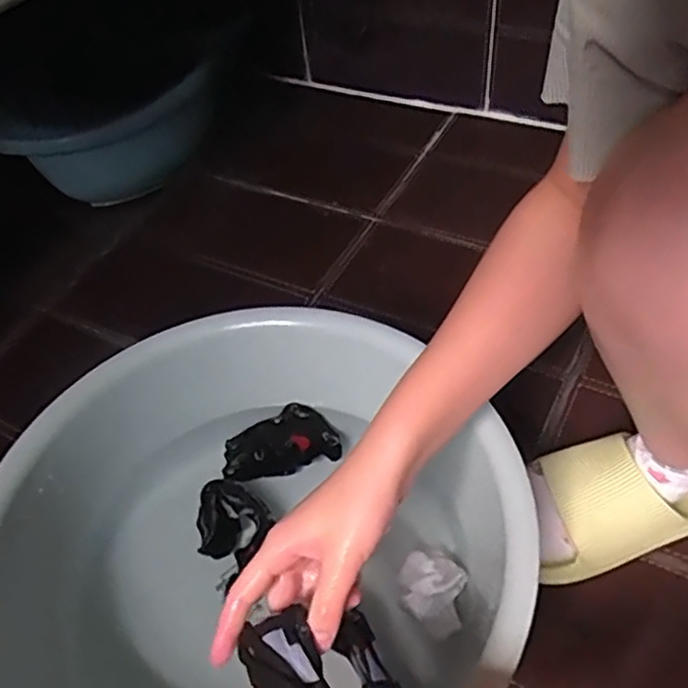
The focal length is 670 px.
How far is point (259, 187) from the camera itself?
0.93 metres

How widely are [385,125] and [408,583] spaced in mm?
709

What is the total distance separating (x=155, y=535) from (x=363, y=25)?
803 mm

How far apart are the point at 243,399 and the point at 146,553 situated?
0.16 m

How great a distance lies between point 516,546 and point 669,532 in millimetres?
195

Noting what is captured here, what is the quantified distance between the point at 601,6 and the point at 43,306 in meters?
0.74

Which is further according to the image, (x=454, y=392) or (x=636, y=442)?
(x=636, y=442)

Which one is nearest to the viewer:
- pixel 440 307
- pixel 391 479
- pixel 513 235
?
pixel 391 479

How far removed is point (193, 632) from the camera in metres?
0.54

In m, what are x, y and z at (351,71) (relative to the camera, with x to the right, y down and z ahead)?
(0.013, -0.435, 1.082)

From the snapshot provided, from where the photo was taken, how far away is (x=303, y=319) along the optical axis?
22.36 inches

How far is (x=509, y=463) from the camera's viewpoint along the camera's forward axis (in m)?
0.45

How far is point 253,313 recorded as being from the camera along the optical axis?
0.58 meters

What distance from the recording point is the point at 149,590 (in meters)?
0.55

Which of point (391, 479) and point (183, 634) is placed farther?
point (183, 634)

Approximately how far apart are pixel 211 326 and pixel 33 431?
6.44 inches

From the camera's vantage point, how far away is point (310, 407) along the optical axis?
624 millimetres

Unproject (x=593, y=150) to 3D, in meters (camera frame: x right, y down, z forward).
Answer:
(0.123, -0.096, 0.333)

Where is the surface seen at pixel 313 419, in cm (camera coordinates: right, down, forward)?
(-2.9, 7.0, 61.9)

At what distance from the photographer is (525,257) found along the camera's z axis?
1.305 ft

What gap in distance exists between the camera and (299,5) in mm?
1002

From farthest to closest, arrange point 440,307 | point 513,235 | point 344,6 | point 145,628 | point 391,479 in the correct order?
1. point 344,6
2. point 440,307
3. point 145,628
4. point 513,235
5. point 391,479

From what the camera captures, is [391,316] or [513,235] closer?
[513,235]
